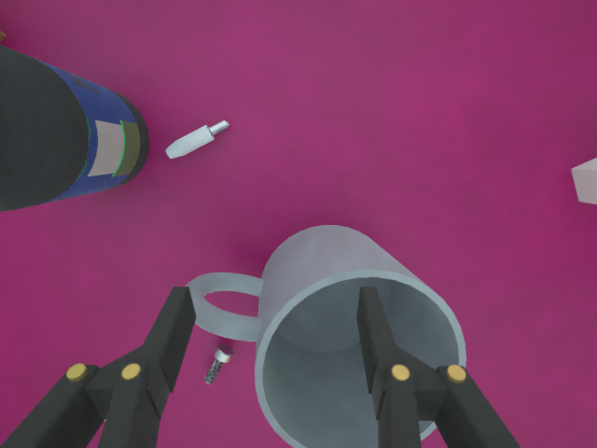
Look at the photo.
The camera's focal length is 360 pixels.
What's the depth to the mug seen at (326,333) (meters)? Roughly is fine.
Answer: 0.22 m
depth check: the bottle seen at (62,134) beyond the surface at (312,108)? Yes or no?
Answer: No
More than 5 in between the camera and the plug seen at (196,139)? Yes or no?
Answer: Yes
